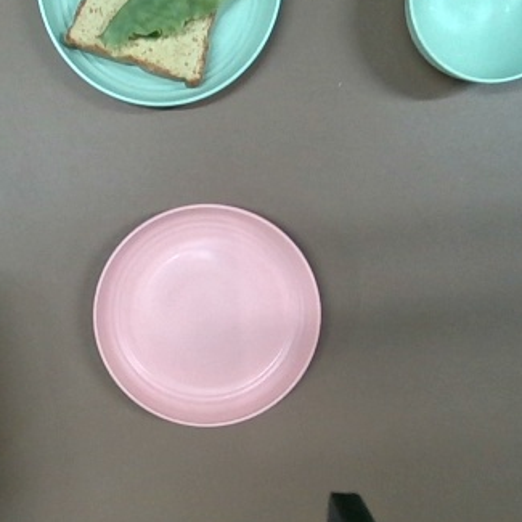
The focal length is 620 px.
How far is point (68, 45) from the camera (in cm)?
50.8
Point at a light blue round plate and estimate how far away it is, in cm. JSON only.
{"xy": [246, 20], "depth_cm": 51.3}
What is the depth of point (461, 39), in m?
0.51
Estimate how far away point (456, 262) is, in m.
0.56
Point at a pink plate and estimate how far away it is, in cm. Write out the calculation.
Position in the image: (206, 299)
Opposite edges: (128, 394), (285, 236)
Size in the image = √((285 − 128)² + (394 − 236)²) = 223 px
Physical size ≈ 19.8 cm
Distance = focal length × physical size / size in the image = 620 × 19.8 / 223 = 55.0 cm
